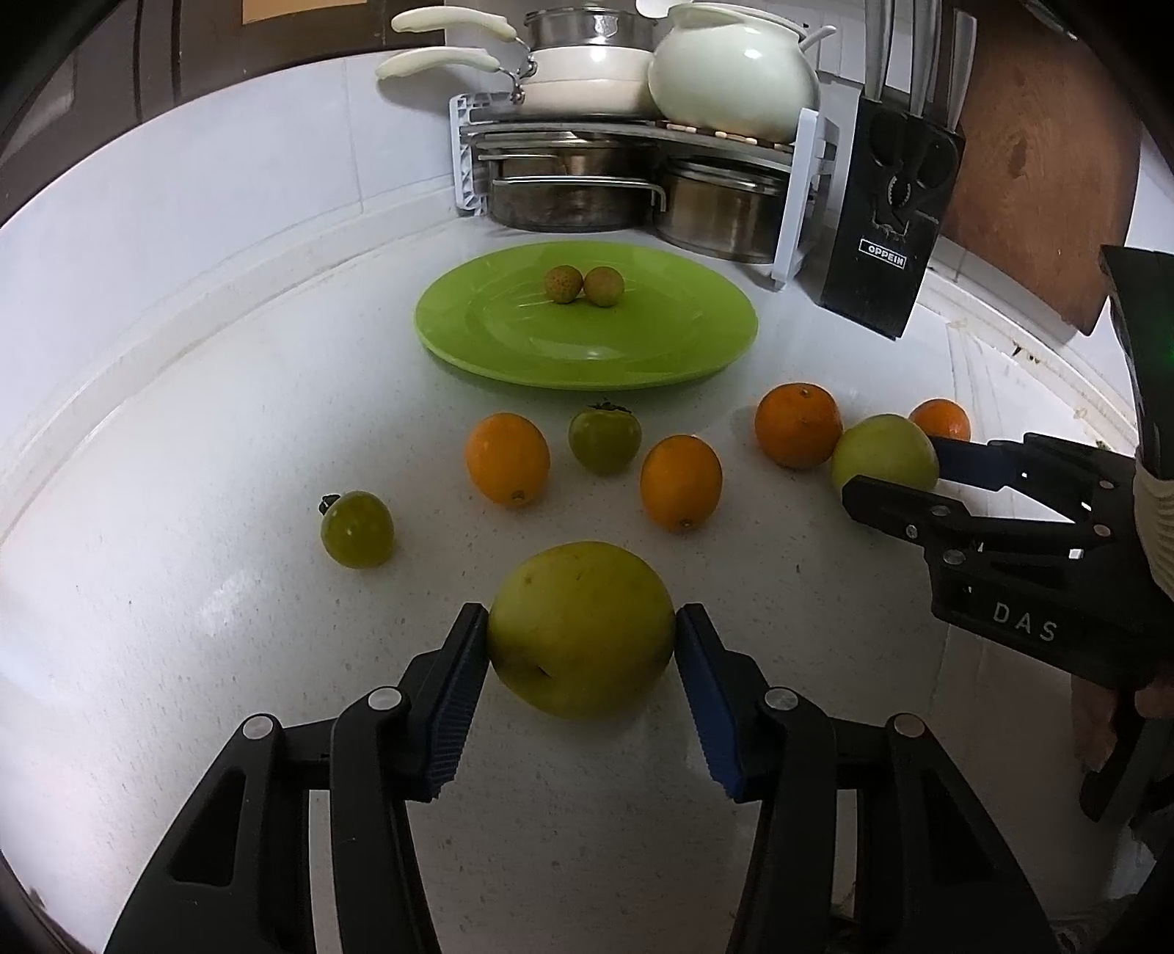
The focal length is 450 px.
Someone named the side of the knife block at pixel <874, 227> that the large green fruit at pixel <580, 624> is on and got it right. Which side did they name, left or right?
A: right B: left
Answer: B: left
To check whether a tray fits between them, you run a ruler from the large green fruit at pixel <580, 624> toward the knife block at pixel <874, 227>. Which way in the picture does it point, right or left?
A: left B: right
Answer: B: right
